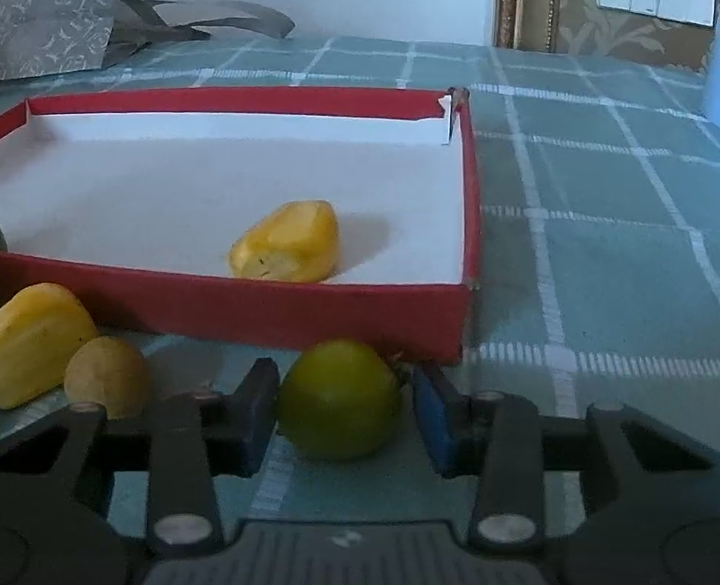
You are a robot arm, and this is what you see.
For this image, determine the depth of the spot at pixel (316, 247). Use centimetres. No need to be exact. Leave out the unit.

22

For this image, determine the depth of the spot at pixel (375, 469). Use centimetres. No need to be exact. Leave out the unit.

16

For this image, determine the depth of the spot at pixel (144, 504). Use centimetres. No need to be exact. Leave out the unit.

14

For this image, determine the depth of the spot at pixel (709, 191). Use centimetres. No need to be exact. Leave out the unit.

31

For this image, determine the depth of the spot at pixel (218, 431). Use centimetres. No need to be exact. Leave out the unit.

9

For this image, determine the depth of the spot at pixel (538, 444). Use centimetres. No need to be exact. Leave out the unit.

8

